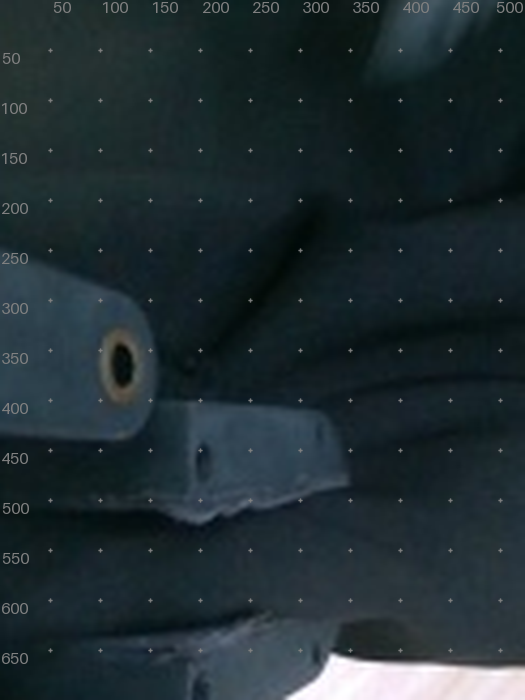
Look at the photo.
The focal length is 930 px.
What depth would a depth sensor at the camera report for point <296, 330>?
15.5 centimetres
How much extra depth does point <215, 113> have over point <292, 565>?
7.5 centimetres
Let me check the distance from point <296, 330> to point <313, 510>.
5.2 centimetres
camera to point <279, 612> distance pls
9.7 centimetres
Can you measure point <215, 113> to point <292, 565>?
10.0 centimetres
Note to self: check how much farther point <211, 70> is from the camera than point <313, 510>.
6.9 centimetres
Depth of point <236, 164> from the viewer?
17.3 centimetres
